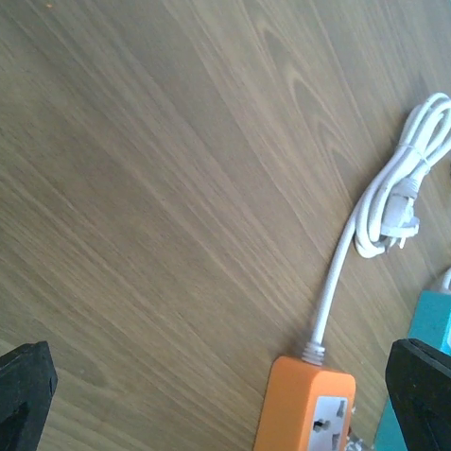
If the teal power strip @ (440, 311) is struck on the side facing toward the plug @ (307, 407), which way does it get knocked from the camera's view, left or right?
right
Listing them left to right as the camera sees them, which should I name first, the plug or the teal power strip?
the plug
In a depth map where nearer surfaces are rendered brighter, which of the plug or the teal power strip would appear brighter?
the plug
Relative to the plug, does the teal power strip belong to the background or the foreground of the shot?
the background
Picture a shutter sliding up over the image from the bottom. Which gets covered first: the teal power strip or the plug?
the plug
